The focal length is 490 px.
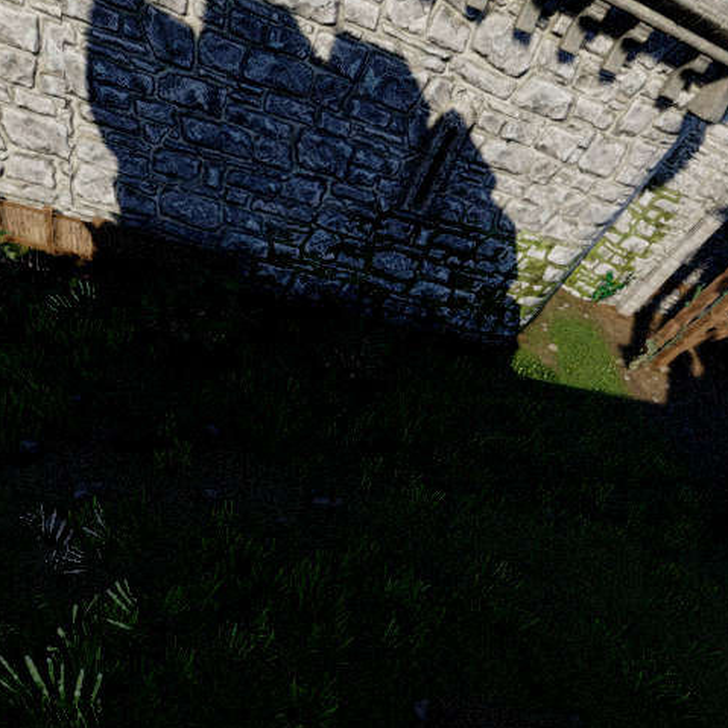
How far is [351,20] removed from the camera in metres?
8.67

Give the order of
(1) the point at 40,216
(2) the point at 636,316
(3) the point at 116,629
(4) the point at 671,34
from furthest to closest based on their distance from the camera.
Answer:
1. (2) the point at 636,316
2. (1) the point at 40,216
3. (4) the point at 671,34
4. (3) the point at 116,629

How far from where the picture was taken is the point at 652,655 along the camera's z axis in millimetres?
7961

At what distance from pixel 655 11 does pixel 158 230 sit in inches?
412

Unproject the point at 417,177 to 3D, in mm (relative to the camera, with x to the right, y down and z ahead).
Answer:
(1129, -4045, 10752)

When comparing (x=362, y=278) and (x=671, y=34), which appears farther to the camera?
(x=362, y=278)

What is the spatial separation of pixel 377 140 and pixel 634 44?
16.2 feet

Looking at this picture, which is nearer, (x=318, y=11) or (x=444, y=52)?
(x=318, y=11)

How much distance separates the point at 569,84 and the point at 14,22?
32.7 feet

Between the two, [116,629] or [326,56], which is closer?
[116,629]

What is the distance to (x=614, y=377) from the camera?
16576 millimetres

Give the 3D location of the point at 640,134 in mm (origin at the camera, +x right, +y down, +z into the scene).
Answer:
(5894, -4896, 10799)

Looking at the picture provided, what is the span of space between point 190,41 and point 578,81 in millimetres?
7322

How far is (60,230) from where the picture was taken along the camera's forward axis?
417 inches

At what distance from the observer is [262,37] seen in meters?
8.67

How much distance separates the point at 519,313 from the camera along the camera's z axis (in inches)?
562

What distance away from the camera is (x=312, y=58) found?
9.00m

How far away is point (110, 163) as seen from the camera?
9875mm

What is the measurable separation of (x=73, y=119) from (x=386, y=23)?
6077mm

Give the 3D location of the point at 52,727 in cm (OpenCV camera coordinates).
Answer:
(-308, 359, 458)

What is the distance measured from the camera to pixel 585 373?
16079 mm

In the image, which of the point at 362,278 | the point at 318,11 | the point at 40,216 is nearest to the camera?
the point at 318,11

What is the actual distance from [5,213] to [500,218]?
36.1ft
